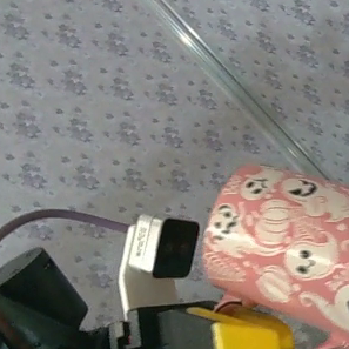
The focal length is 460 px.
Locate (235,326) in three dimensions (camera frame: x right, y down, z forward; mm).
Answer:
(35, 87, 256)

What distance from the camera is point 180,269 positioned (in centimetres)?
32.1

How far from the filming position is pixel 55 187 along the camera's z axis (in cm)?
82.3

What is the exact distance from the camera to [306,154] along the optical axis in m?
0.993

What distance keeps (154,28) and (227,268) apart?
76.7 cm

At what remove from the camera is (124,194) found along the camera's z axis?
0.862 metres

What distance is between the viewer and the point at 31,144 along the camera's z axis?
2.701 feet

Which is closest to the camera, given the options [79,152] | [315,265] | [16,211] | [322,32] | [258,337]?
[315,265]

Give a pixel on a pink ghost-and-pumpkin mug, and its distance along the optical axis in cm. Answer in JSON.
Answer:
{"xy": [311, 256], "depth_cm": 22.7}

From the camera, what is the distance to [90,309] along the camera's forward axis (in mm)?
802

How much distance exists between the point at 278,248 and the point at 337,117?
0.689 m

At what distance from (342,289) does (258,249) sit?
5.0 cm

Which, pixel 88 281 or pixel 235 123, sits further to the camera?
pixel 235 123

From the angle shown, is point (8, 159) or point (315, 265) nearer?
point (315, 265)

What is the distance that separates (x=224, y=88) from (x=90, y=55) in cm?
27.2

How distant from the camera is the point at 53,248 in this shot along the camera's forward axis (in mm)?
801

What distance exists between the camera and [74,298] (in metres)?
0.347

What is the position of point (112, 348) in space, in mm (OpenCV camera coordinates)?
(-39, 109, 290)
